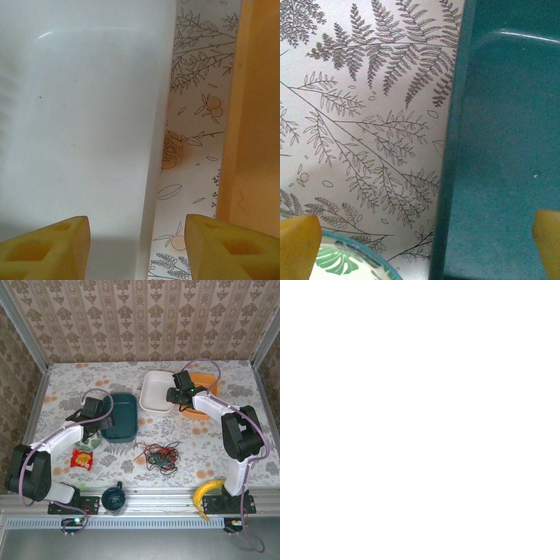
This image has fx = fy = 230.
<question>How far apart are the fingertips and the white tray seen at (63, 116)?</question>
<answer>About 13.5 cm.</answer>
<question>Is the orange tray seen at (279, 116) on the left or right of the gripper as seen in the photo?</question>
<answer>The answer is right.</answer>
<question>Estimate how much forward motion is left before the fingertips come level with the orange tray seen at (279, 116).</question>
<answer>Close to 8.1 cm.</answer>
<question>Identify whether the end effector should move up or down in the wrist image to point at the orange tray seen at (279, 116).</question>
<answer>Up from the camera's view.</answer>
